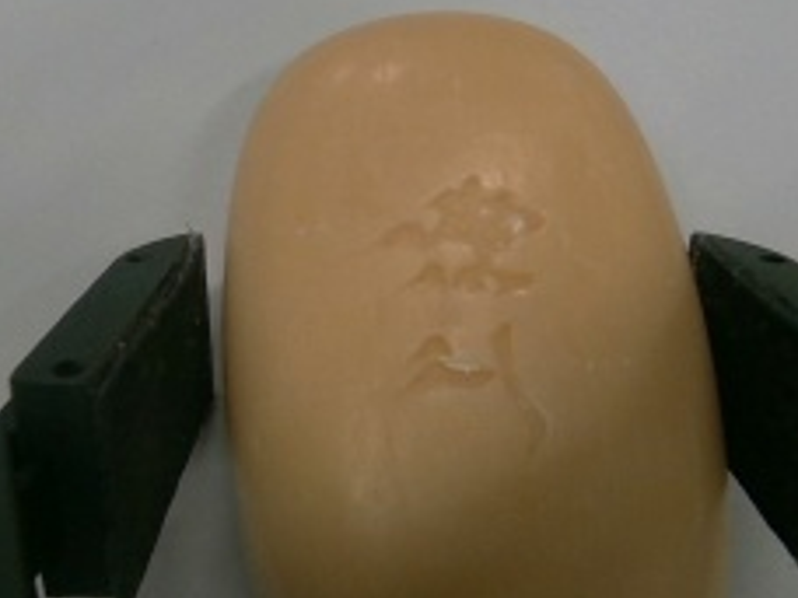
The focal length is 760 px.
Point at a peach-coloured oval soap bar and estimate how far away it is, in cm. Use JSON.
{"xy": [474, 410], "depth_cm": 7.3}
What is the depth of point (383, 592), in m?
0.07
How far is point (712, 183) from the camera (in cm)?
11.8
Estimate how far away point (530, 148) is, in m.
0.08
